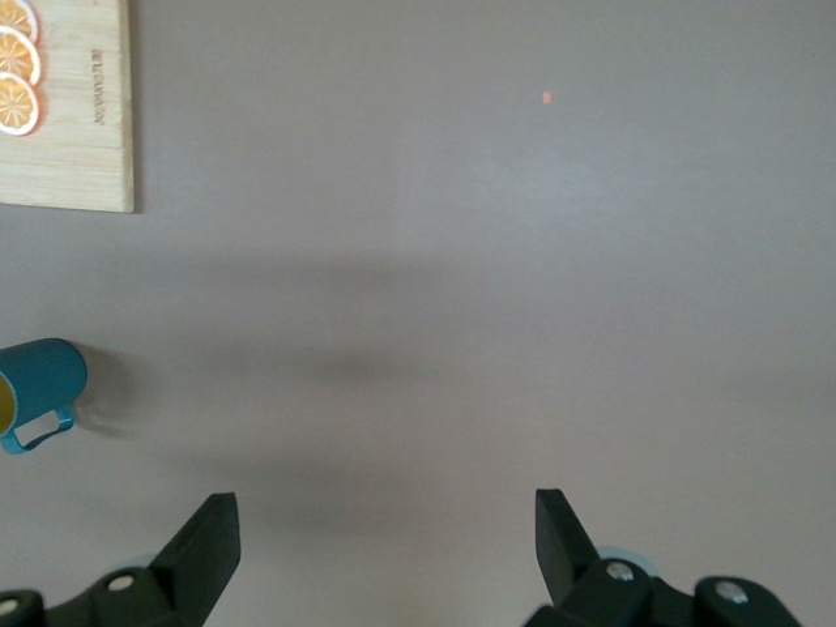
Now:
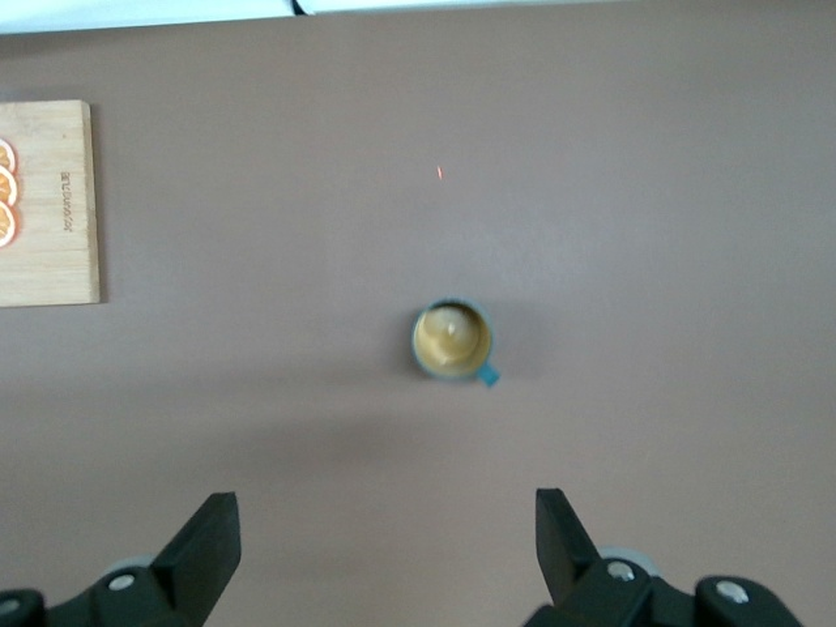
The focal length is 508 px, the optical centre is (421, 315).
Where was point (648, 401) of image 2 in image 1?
[746, 397]
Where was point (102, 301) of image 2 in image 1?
[136, 211]
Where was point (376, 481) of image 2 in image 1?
[425, 444]
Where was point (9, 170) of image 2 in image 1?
[31, 40]
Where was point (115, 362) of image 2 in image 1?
[148, 282]
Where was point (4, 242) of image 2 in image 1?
[26, 129]
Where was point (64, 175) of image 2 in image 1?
[95, 54]
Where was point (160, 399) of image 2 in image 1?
[195, 328]
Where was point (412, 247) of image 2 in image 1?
[500, 187]
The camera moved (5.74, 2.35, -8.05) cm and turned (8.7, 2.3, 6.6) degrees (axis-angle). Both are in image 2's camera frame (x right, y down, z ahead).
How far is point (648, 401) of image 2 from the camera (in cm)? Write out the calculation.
In image 1: (746, 397)
Lens distortion: small
Corrected for the turn = (746, 397) rotated by (-8.7, -2.3, -6.6) degrees = (739, 438)
Shift in x = 739 - 648 = 91 px
Pixels from centre = 739 - 421 = 318 px
Depth = (focal length · move right - pixels from centre · move ahead) / shift = (508 · 5.74 - 318 · (-8.05)) / 91 = (2915.92 - (-2559.9)) / 91 = 5475.82 / 91 = 60.2 cm
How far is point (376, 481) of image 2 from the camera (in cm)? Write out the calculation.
In image 1: (425, 444)
Lens distortion: small
Corrected for the turn = (425, 444) rotated by (-8.7, -2.3, -6.6) degrees = (424, 530)
Shift in y = 530 - 481 = 49 px
Pixels from centre = 530 - 315 = 215 px
Depth = (focal length · move down - pixels from centre · move ahead) / shift = (508 · 2.35 - 215 · (-8.05)) / 49 = (1193.8 - (-1730.75)) / 49 = 2924.55 / 49 = 59.7 cm
